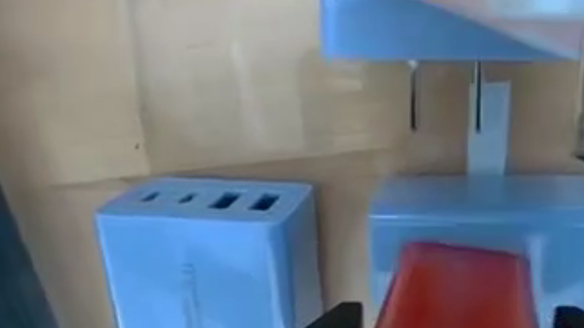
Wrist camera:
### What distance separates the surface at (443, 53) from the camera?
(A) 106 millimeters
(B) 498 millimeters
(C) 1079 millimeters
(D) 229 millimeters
(A)

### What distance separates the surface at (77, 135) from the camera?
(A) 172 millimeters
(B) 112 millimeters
(A)

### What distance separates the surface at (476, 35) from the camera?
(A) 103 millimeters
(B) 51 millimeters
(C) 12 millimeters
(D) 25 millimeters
(A)

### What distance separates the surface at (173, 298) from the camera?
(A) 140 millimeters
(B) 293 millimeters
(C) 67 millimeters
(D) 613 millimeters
(A)

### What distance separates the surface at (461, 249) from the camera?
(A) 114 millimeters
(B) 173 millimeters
(A)

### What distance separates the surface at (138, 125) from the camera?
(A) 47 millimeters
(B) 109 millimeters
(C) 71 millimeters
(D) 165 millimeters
(D)

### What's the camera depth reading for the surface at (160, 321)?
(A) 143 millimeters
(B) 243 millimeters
(A)

